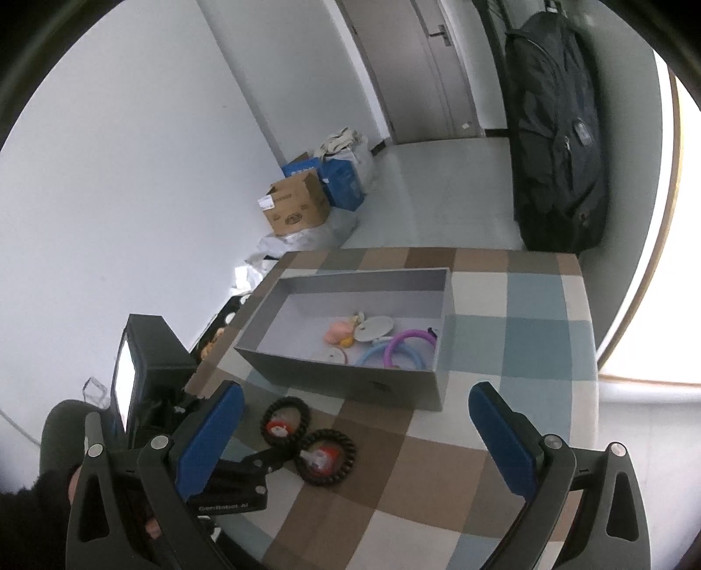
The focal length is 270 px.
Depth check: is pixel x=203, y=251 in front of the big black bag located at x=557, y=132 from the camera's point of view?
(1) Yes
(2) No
2
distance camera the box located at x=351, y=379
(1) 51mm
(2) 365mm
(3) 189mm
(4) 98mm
3
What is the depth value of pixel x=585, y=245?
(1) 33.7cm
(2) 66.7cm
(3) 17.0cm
1
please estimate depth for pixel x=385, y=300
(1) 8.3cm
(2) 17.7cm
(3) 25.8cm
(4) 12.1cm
3
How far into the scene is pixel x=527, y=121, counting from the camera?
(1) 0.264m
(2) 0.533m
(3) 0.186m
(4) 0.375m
1
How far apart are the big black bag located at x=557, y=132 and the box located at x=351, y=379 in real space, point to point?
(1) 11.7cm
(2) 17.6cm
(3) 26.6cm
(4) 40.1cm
4
